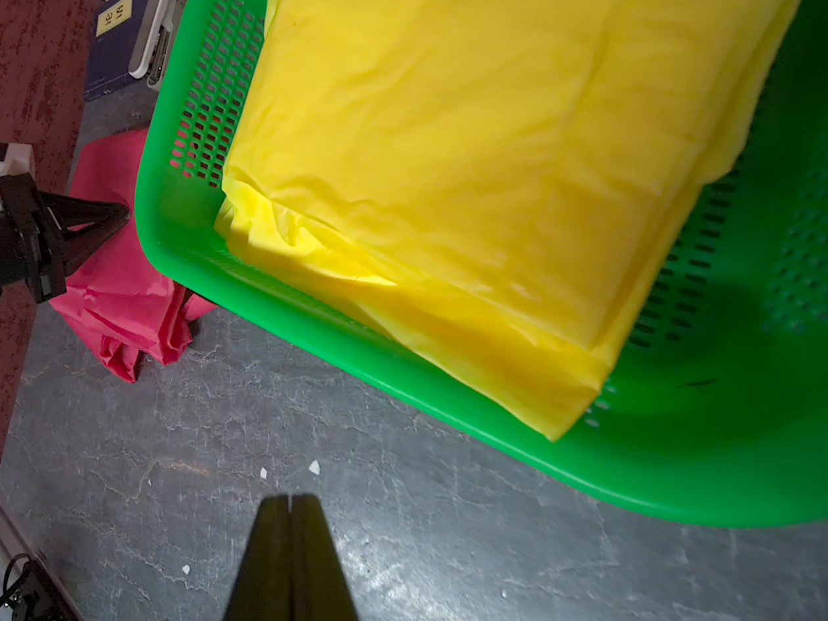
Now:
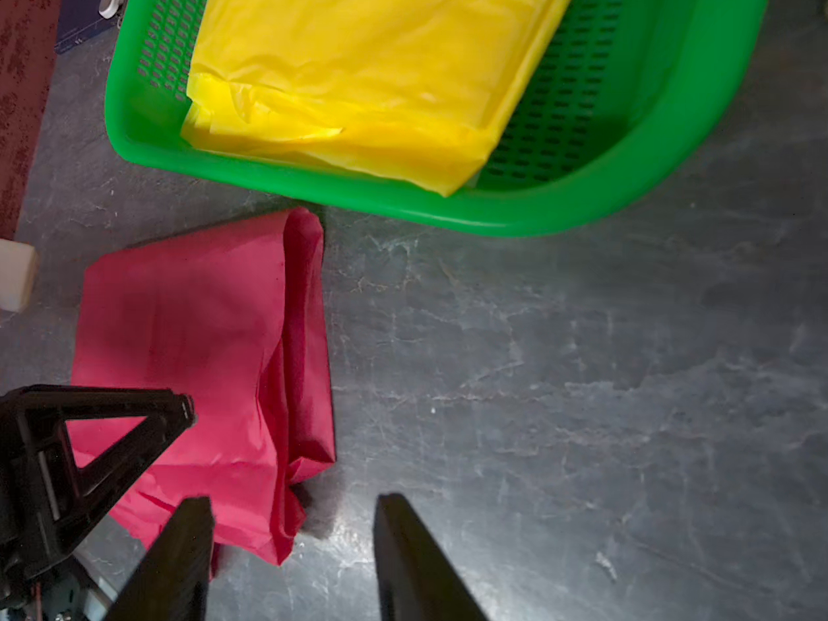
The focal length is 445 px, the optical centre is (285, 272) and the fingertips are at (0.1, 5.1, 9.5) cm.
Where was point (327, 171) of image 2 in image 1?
[387, 344]
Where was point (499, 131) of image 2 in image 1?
[614, 353]
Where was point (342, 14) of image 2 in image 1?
[407, 149]
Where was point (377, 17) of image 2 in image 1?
[452, 163]
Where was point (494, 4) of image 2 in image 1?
[608, 185]
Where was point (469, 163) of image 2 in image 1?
[576, 391]
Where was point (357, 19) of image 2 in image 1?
[425, 159]
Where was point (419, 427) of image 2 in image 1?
[487, 611]
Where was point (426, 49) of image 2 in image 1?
[516, 223]
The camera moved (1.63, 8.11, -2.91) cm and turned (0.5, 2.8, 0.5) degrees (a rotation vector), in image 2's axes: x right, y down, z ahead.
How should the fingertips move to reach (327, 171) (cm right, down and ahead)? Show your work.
In image 1: (387, 344)
Lens distortion: small
With the camera's turn undone = (387, 344) rotated by (-0.5, -2.8, -0.5) degrees = (365, 346)
Parallax in y = 346 - 171 = 175 px
Pixels from centre = 346 - 272 = 74 px
Depth = (focal length * move down - pixels from centre * move ahead) / parallax = (445 * 8.11 - 74 * (-2.91)) / 175 = (3608.95 - (-215.34)) / 175 = 3824.29 / 175 = 21.9 cm
Right of the camera: about 2.1 cm
Down from the camera: about -4.6 cm
Offset = (right, down, depth) - fingertips = (2.1, -4.6, 21.9) - (0.1, 5.1, 9.5) = (2.0, -9.7, 12.4) cm
Between the fingers? no
